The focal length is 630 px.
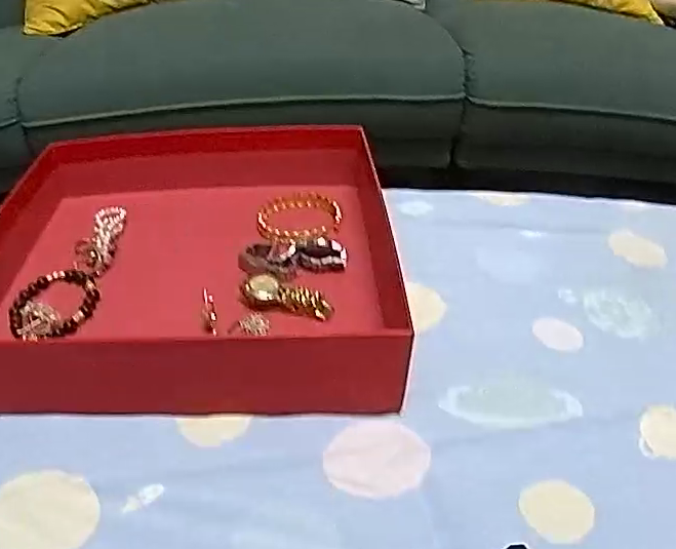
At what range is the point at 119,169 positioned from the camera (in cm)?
46.0

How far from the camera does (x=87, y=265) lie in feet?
1.279

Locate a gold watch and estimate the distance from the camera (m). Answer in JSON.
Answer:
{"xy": [287, 295], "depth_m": 0.350}

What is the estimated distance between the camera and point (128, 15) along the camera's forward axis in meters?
1.086

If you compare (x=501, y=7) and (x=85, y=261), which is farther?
(x=501, y=7)

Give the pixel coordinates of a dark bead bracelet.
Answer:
[51,308]

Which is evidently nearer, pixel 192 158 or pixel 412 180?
pixel 192 158

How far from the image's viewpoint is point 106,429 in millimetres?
277

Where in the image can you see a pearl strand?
(107,225)

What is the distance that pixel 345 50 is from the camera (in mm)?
937

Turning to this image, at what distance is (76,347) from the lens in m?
0.257

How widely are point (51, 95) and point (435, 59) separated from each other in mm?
596

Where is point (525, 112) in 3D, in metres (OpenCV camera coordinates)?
(0.298, -0.261, 0.950)

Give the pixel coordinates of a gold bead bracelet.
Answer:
(299, 217)

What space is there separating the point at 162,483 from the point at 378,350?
0.359ft

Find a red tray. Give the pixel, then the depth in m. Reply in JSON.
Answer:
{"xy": [176, 381], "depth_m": 0.273}

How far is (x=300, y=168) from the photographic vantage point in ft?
1.546

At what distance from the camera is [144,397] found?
10.94 inches

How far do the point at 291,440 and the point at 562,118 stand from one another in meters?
0.846

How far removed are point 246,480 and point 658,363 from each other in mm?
238

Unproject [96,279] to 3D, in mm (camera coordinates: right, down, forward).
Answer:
(-151, 0, 378)

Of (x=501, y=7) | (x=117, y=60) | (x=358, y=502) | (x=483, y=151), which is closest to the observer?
(x=358, y=502)
